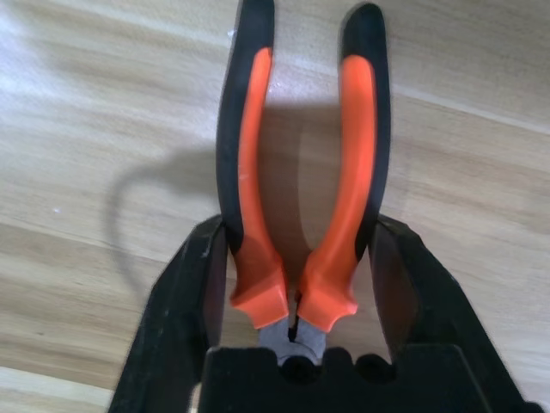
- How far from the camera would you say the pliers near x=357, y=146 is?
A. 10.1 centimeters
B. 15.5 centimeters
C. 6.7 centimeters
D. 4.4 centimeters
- A. 10.1 centimeters
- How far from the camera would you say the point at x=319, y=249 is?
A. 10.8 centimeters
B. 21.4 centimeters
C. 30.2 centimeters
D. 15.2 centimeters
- A. 10.8 centimeters
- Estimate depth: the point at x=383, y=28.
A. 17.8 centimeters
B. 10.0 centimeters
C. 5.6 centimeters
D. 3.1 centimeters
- B. 10.0 centimeters
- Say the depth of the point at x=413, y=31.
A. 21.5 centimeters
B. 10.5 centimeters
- B. 10.5 centimeters
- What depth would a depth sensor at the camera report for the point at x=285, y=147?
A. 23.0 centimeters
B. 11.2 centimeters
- B. 11.2 centimeters
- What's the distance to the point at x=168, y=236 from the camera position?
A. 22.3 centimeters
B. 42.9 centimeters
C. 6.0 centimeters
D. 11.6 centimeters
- D. 11.6 centimeters
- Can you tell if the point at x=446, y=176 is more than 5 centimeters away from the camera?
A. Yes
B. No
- A. Yes
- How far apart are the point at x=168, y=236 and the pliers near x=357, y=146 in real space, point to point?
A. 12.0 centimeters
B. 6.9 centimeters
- B. 6.9 centimeters
